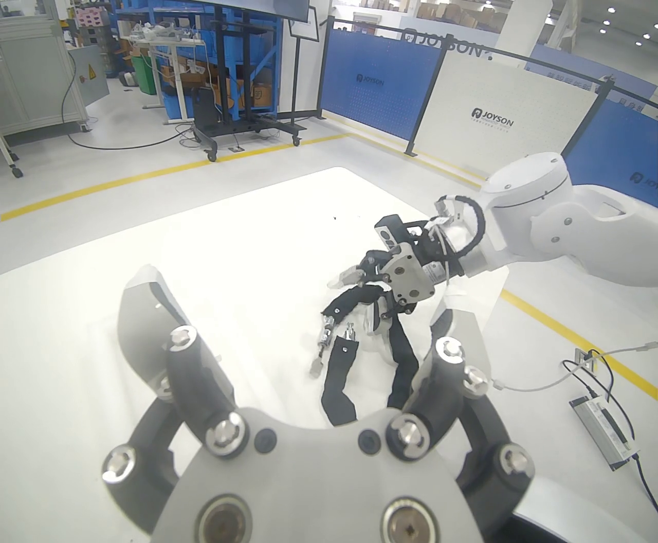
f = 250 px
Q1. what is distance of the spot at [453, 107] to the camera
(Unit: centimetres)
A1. 250.1cm

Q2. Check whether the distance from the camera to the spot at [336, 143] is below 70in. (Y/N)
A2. N

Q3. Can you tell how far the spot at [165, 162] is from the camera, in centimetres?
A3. 207.7cm

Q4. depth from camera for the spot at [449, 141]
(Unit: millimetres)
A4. 2694mm

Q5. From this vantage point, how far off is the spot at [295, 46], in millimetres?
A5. 2553mm

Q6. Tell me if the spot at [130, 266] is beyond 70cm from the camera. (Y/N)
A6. N

